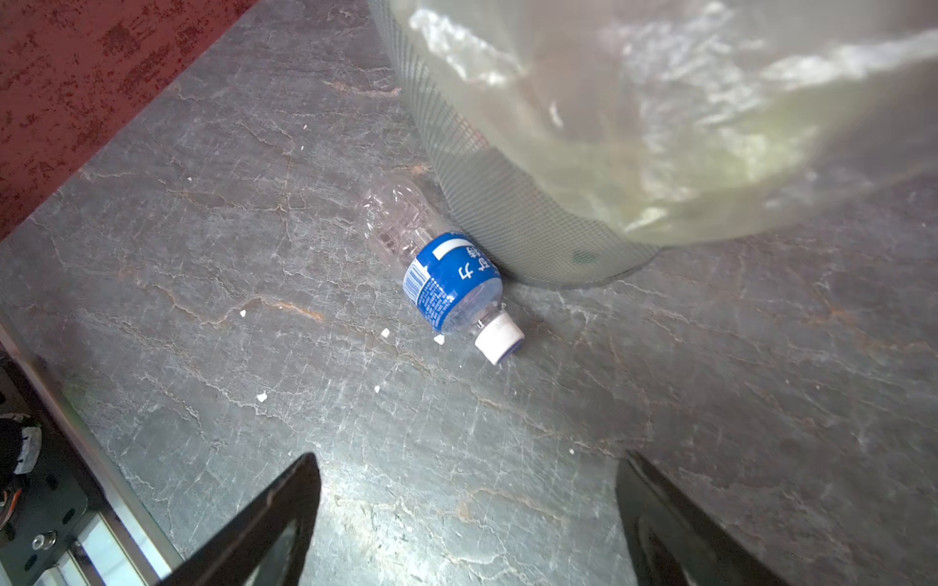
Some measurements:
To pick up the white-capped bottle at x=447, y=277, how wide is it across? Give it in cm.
6 cm
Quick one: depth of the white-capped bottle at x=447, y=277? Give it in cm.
22 cm
